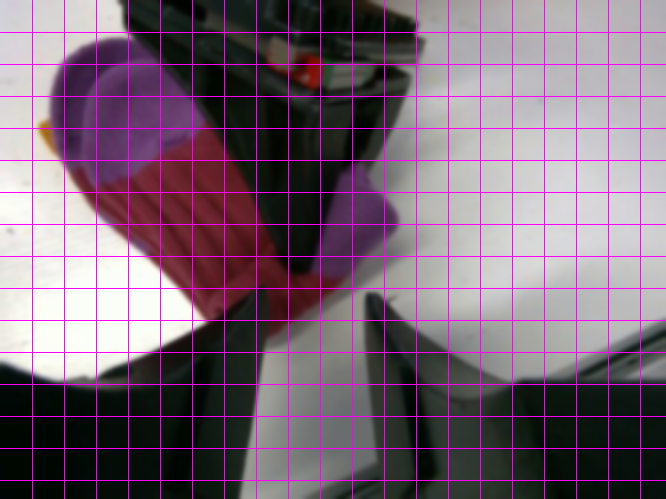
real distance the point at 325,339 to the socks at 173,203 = 9.3cm
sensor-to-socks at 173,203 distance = 17.6cm
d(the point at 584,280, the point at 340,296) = 13.2cm
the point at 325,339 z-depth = 19.6cm
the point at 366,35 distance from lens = 12.6cm
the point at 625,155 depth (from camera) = 23.3cm
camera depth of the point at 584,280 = 21.6cm
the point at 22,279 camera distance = 18.6cm
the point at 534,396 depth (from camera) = 3.3cm
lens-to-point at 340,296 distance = 20.0cm
